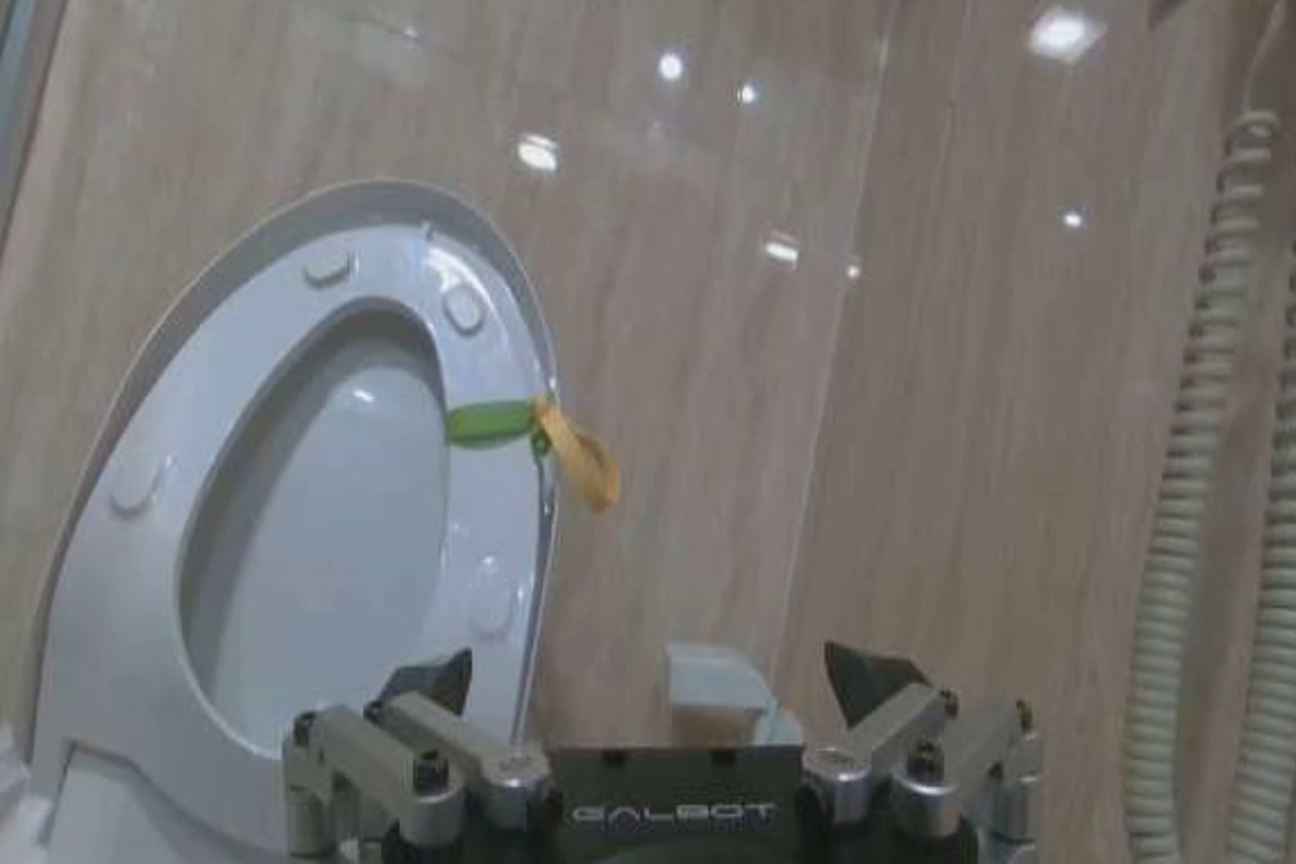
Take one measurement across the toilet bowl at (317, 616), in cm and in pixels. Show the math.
Actual span: about 37.2 cm
Endpoints: (63, 545), (529, 675)
Span in the image = sqrt((529 - 63)^2 + (675 - 545)^2) = 484 px
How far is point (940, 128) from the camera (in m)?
0.783
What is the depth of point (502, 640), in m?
0.581
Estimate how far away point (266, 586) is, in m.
0.644
